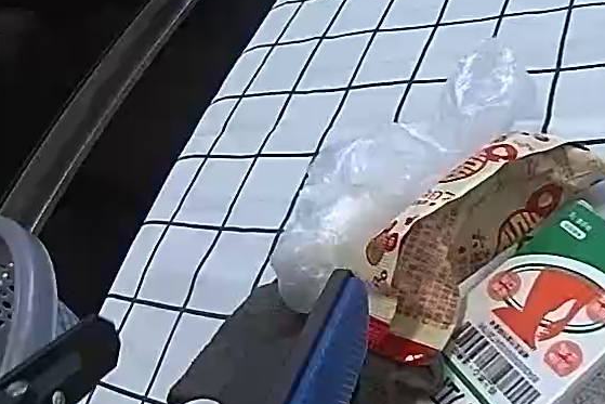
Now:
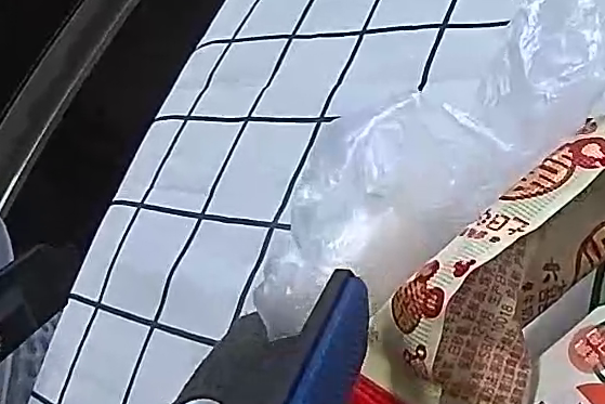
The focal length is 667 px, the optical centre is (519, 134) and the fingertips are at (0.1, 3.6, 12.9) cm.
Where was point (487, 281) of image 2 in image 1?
[428, 233]
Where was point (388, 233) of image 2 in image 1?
[365, 211]
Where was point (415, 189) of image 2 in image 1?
[383, 180]
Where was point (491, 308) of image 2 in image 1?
[431, 252]
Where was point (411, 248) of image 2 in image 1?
[380, 220]
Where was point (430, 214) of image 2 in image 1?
[392, 198]
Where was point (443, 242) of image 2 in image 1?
[400, 211]
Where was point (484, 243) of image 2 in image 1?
[425, 206]
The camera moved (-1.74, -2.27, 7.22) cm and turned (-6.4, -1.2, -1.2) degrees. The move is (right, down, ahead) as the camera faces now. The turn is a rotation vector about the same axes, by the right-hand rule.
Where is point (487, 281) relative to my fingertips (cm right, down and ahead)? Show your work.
In image 1: (428, 233)
Lens distortion: small
With the camera's turn undone = (428, 233) rotated by (6.4, 1.2, 1.2) degrees = (442, 156)
Shift in y = 156 - 281 = -125 px
Pixels from centre = 156 - 134 = 22 px
Depth = (focal length · move down - pixels from centre · move ahead) / shift = (667 · (-2.27) - 22 · 7.22) / (-125) = (-1514.09 - 158.84) / (-125) = -1672.93 / (-125) = 13.4 cm
Right of the camera = (x - centre x) · depth / focal length = (487 - 519) · 13.4 / 667 = -0.6 cm
Down from the camera = (y - centre y) · depth / focal length = (281 - 134) · 13.4 / 667 = 3.0 cm
Offset = (right, down, depth) - fingertips = (-0.6, 3.0, 13.4) - (0.1, 3.6, 12.9) = (-0.7, -0.6, 0.5) cm
Between the fingers? maybe
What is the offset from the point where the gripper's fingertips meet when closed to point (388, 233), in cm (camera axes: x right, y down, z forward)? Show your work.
In image 1: (365, 211)
Lens distortion: small
With the camera's turn undone = (365, 211) rotated by (6.4, 1.2, 1.2) degrees = (380, 133)
Shift in y = 133 - 233 = -100 px
Pixels from centre = 133 - 134 = -1 px
Depth = (focal length · move down - pixels from centre · move ahead) / shift = (667 · (-2.27) - (-1) · 7.22) / (-100) = (-1514.09 - (-7.22)) / (-100) = -1506.87 / (-100) = 15.1 cm
Right of the camera = (x - centre x) · depth / focal length = (388 - 519) · 15.1 / 667 = -3.0 cm
Down from the camera = (y - centre y) · depth / focal length = (233 - 134) · 15.1 / 667 = 2.2 cm
Offset = (right, down, depth) - fingertips = (-3.0, 2.2, 15.1) - (0.1, 3.6, 12.9) = (-3.1, -1.4, 2.2) cm
Between the fingers? no
